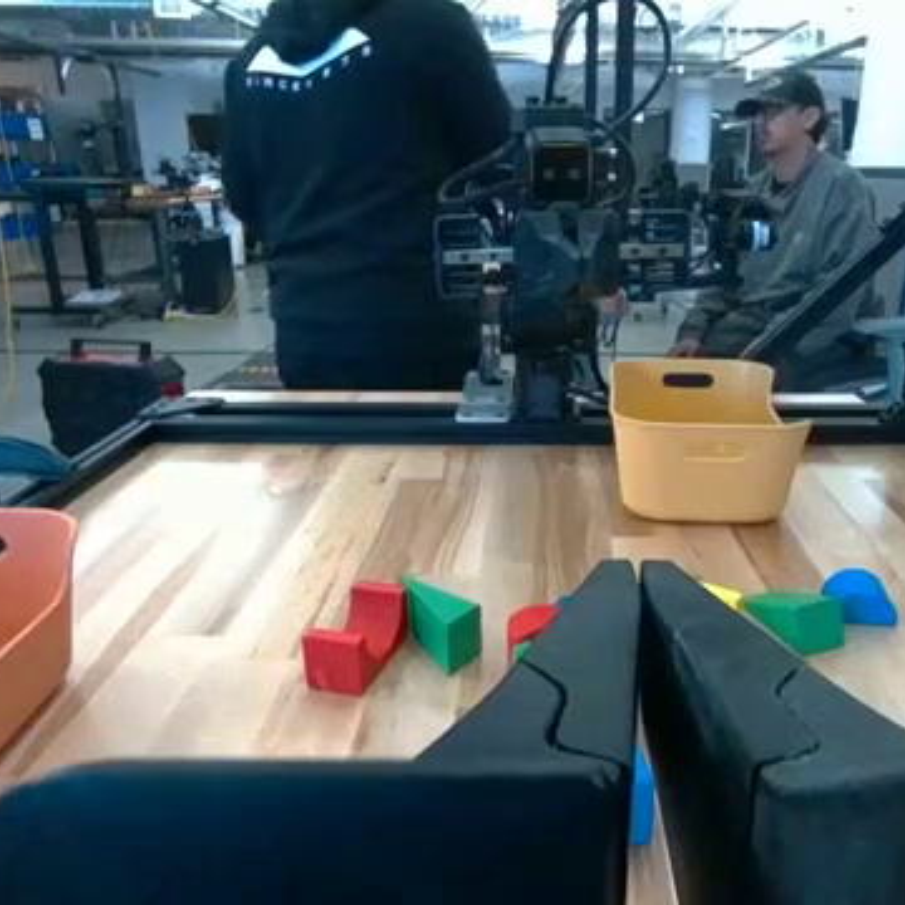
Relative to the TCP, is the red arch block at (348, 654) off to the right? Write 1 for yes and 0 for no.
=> 0
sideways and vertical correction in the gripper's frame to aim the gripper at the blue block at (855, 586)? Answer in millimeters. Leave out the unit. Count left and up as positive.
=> [-154, -173]
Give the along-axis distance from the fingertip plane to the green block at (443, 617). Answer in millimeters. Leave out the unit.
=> 264
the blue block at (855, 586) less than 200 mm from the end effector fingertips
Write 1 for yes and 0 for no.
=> 0
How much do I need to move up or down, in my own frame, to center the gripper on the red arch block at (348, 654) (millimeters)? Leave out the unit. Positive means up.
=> -165
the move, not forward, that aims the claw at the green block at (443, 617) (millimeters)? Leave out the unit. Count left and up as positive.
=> [74, -160]
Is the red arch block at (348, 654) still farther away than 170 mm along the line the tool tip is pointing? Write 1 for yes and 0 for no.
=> 1
